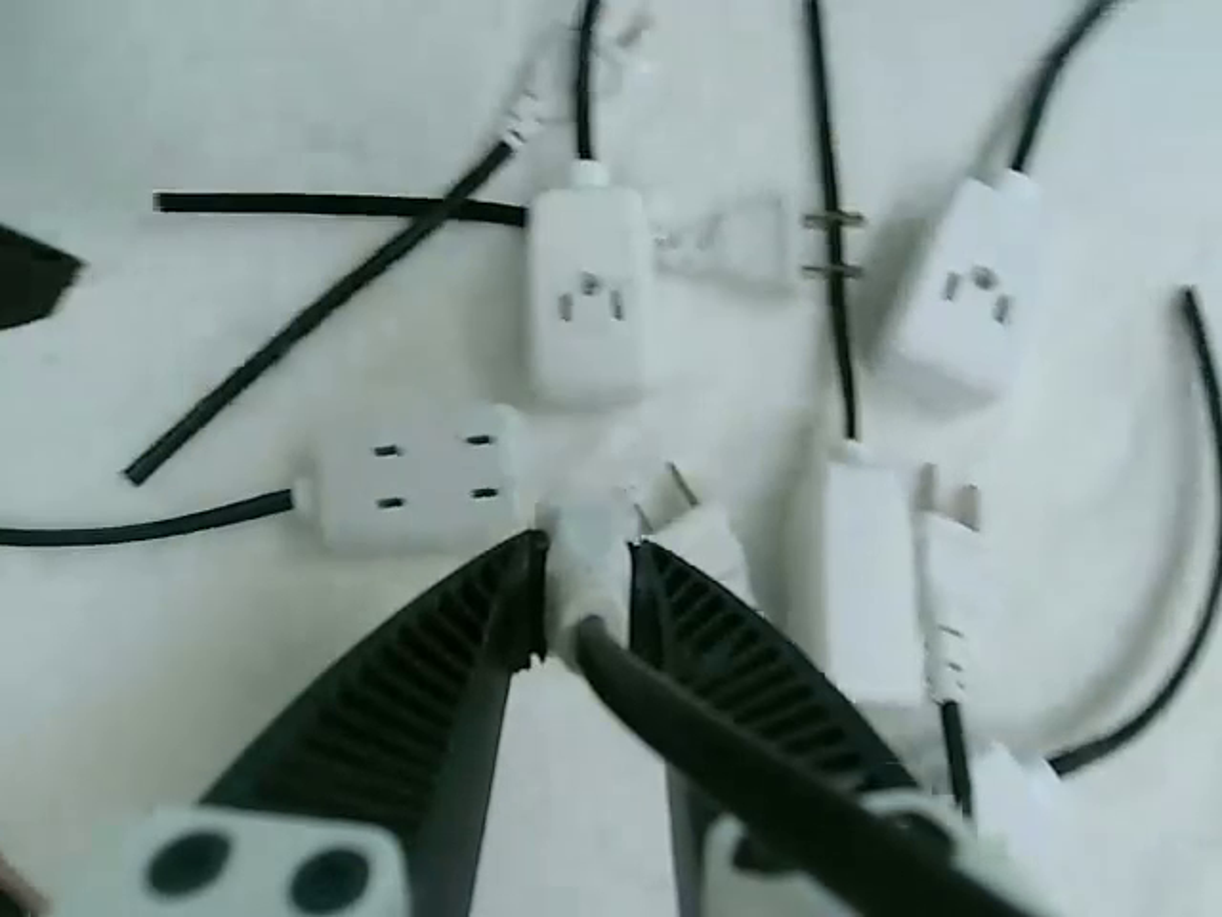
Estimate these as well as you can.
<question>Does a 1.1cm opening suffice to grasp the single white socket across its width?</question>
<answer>No</answer>
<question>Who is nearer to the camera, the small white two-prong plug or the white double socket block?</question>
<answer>small white two-prong plug</answer>
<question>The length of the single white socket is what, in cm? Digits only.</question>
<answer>5.9</answer>
